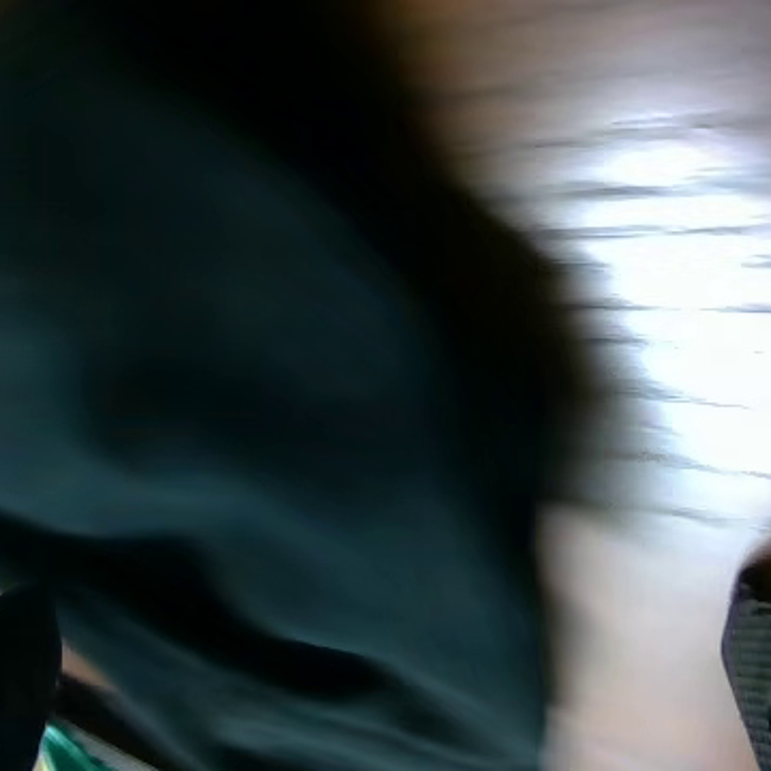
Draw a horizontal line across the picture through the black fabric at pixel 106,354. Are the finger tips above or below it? below
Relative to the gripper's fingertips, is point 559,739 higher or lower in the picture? lower
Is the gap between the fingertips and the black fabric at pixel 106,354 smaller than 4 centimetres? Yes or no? no
